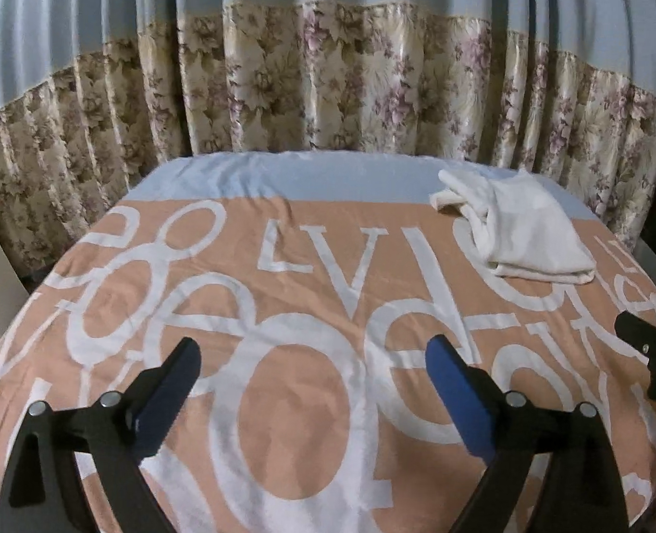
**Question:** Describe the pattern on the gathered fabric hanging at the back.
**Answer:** It has a floral print with purplish and beige flowers on a cream background.

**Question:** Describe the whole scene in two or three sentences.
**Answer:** Black gripper jaws reach in over a bed with an orange-brown and light blue cover decorated with large white lettering. A crumpled white cloth lies near the far right side of the bed. Behind it hangs a gathered floral fabric with a plain blue section above.

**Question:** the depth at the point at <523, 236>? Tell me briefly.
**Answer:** About 32.0 cm from the camera.

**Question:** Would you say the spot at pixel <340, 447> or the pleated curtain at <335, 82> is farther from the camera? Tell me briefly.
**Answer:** I think the pleated curtain at <335, 82>.

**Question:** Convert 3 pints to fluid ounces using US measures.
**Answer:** Three US pints equal 48 US fluid ounces.

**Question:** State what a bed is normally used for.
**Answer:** It is normally used for sleeping or resting.

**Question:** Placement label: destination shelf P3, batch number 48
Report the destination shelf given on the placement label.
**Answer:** Shelf P3

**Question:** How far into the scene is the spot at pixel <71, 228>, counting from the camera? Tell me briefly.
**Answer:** Maybe 106.6 cm.

